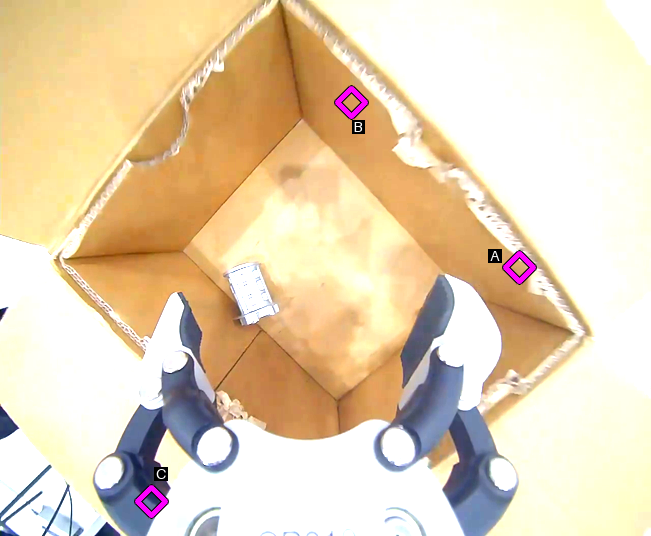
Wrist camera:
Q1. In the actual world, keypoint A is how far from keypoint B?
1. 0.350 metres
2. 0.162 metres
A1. 2

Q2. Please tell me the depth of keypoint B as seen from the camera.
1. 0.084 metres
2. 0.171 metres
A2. 2

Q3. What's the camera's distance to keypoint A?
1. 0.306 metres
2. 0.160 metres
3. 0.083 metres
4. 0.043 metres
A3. 2

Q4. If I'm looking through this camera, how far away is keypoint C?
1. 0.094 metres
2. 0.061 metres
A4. 2

